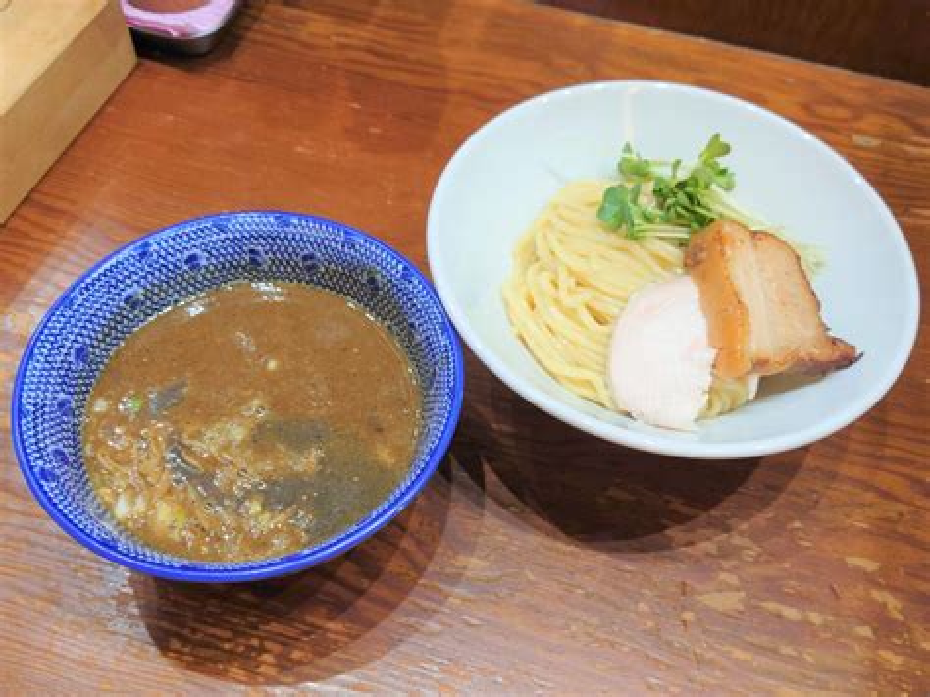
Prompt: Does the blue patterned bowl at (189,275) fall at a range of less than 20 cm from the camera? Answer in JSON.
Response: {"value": false}

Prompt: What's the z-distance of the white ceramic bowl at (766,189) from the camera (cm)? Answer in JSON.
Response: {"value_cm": 63.4}

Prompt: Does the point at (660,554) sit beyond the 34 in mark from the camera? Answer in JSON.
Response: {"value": false}

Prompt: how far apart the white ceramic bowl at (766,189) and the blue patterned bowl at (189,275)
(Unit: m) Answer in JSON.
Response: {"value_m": 0.276}

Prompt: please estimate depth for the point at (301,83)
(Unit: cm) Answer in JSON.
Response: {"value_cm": 72.3}

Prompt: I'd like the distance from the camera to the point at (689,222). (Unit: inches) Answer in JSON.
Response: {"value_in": 23.9}

